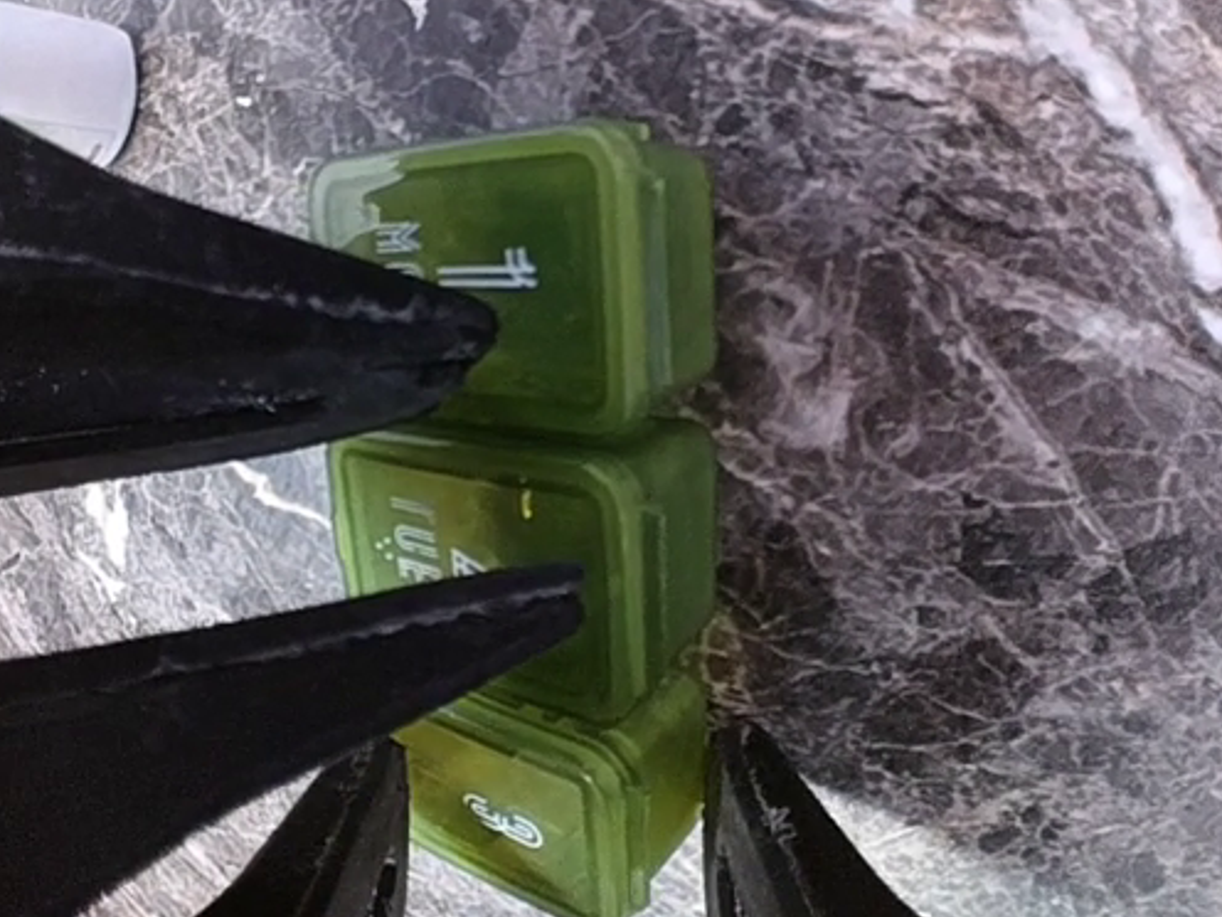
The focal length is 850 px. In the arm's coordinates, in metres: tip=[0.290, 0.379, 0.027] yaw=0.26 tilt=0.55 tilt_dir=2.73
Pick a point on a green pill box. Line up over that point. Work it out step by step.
Green pill box: pixel (580, 228)
Where the gripper would land: (556, 764)
Gap right in the image ~ 0.008 m
Gap up in the image ~ 0.063 m
Image right, in the arm's axes = (cos(yaw), sin(yaw)) = (cos(0.26), sin(0.26)) = (0.966, 0.257)
Image up, in the arm's axes = (-sin(yaw), cos(yaw)) = (-0.257, 0.966)
Move = gap right * image right + gap up * image up = 0.008 * (0.966, 0.257) + 0.063 * (-0.257, 0.966) = (-0.008, 0.063) m
New position = tip + move = (0.290, 0.379) + (-0.008, 0.063) = (0.282, 0.442) m
Distance to move = sqrt((-0.008)**2 + 0.063**2) = 0.064 m
Already lined up (within 0.02 m)? 0.064 >= 0.02, so no
